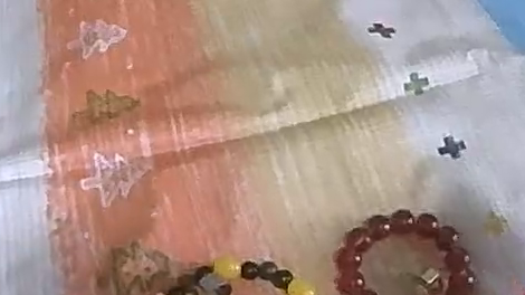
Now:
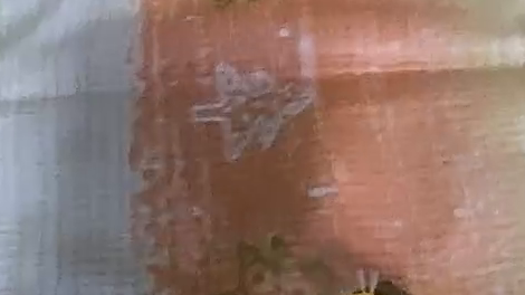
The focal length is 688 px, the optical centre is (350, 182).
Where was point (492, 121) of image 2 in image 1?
[254, 163]
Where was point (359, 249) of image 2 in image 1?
[180, 243]
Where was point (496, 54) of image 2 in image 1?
[260, 125]
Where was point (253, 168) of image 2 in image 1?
[117, 208]
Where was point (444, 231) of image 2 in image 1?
[229, 227]
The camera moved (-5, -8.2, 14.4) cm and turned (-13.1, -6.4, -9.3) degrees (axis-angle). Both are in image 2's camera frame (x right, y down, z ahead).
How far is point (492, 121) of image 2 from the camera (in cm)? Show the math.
Match in image 1: (254, 163)
Lens distortion: small
Corrected for the turn = (254, 163) rotated by (13.1, 6.4, 9.3) degrees = (347, -6)
Shift in x = 347 - 492 = -145 px
Pixels from centre = 347 - 350 = -3 px
Depth = (focal length * move right - pixels from centre * move ahead) / shift = (688 * (-5) - (-3) * 14.4) / (-145) = (-3440 - (-43.2)) / (-145) = -3396.8 / (-145) = 23.4 cm
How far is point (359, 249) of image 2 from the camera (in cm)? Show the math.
Match in image 1: (180, 243)
Lens distortion: small
Corrected for the turn = (180, 243) rotated by (13.1, 6.4, 9.3) degrees = (264, 64)
Shift in y = 64 - 249 = -185 px
Pixels from centre = 64 - 182 = -118 px
Depth = (focal length * move down - pixels from centre * move ahead) / shift = (688 * (-8.2) - (-118) * 14.4) / (-185) = (-5641.6 - (-1699.2)) / (-185) = -3942.4 / (-185) = 21.3 cm
